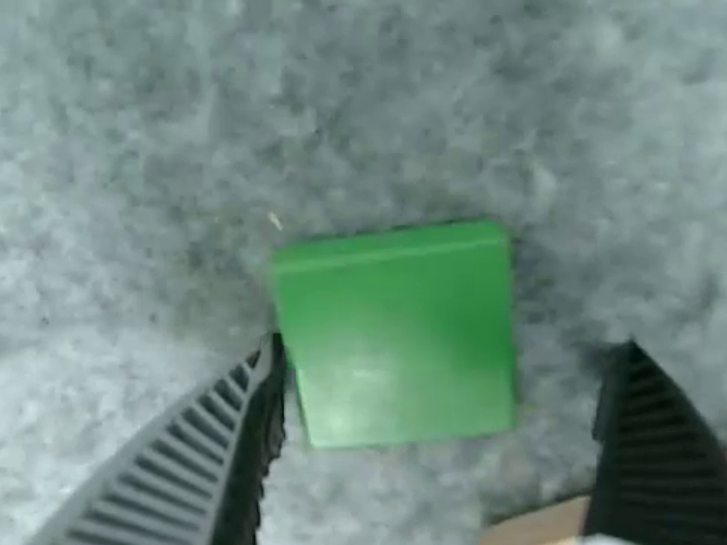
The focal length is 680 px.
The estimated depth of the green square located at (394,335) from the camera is 107 mm.
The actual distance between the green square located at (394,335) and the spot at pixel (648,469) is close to 40 mm.
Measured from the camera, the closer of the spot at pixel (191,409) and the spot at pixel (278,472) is the spot at pixel (191,409).
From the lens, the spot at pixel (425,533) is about 127 mm away.
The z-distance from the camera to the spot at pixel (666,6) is 94 mm.
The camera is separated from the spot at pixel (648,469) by 89 mm.
